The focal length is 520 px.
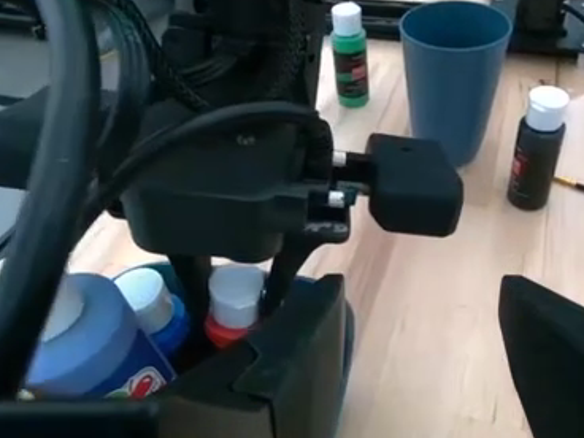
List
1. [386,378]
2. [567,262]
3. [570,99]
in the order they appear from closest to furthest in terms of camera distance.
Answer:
[386,378] → [567,262] → [570,99]

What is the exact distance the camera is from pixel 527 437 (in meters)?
0.28

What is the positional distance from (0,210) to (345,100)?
66.72 inches

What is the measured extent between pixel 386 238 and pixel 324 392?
31.8cm

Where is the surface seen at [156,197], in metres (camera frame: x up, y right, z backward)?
(0.006, -0.038, -0.156)

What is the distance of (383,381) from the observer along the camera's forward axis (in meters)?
0.32

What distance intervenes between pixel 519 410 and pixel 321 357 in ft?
0.84

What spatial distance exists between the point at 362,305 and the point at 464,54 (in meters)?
0.19

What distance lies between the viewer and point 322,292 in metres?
0.10

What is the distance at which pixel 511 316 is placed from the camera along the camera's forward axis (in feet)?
0.30

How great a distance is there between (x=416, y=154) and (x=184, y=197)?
112 millimetres

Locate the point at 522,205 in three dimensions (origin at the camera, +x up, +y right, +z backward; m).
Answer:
(0.011, 0.185, -0.390)

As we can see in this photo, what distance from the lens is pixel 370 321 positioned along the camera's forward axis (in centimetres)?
34.7

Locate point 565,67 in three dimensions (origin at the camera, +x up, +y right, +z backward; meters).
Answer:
(0.169, 0.303, -0.527)

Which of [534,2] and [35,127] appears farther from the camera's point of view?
[534,2]

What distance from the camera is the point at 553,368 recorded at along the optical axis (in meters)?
0.07

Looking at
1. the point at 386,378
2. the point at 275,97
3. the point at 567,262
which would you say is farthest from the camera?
the point at 567,262

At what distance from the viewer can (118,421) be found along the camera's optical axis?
0.123ft

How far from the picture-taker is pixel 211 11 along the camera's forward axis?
180 mm

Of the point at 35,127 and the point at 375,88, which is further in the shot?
the point at 375,88

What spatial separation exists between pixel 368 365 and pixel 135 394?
152mm

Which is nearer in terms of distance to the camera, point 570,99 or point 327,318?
point 327,318

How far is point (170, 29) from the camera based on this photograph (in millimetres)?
184
